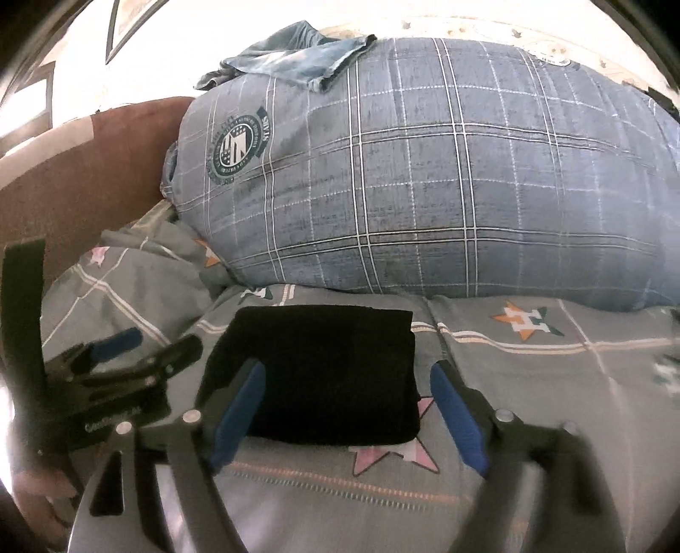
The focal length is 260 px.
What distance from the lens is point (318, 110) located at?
0.351 meters

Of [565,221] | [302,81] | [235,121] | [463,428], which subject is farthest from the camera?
[235,121]

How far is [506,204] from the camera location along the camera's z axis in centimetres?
30.5

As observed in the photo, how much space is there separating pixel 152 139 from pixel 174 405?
70.4 cm

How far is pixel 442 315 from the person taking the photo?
326 millimetres

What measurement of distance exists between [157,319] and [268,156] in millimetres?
336

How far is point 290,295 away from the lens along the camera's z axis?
43.1 centimetres

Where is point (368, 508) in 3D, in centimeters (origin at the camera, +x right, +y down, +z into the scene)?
(1.8, 16.4, 14.7)

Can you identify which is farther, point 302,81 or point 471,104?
point 302,81

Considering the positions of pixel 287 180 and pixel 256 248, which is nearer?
pixel 287 180

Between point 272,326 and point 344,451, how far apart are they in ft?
0.469

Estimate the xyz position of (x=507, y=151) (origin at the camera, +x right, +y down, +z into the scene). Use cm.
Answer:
(23.3, -20.0, 28.2)

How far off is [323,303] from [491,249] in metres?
0.268

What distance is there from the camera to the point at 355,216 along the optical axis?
1.249 ft

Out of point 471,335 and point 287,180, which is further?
point 287,180

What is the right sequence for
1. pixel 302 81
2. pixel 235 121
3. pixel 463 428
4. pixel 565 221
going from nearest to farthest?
1. pixel 463 428
2. pixel 565 221
3. pixel 302 81
4. pixel 235 121

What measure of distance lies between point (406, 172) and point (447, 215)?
0.278ft

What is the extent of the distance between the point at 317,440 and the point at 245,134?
0.494 meters

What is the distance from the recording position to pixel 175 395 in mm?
268

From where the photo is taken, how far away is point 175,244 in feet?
1.403

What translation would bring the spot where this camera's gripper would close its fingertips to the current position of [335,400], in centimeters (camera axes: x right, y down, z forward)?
(-0.8, 4.6, 5.8)

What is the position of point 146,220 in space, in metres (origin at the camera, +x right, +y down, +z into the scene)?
(-0.455, -0.163, 0.459)

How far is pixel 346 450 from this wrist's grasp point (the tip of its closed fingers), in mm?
118

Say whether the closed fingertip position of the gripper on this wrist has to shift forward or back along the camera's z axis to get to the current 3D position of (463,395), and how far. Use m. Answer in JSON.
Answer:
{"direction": "back", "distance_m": 0.043}

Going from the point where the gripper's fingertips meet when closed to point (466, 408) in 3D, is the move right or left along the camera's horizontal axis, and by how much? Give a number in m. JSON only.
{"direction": "right", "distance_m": 0.042}

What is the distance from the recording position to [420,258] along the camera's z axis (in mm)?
372

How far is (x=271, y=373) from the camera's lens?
0.217 m
